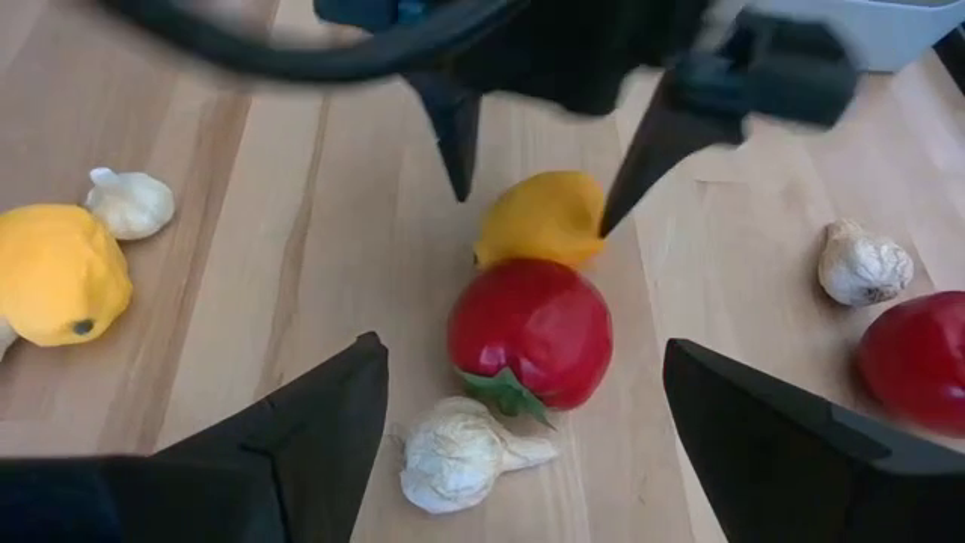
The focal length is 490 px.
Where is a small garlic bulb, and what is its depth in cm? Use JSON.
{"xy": [128, 198], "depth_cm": 23.4}
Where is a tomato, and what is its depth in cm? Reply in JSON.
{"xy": [912, 341], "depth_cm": 22.7}
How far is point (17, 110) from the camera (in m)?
0.275
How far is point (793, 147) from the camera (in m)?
0.342
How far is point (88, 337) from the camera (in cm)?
20.6
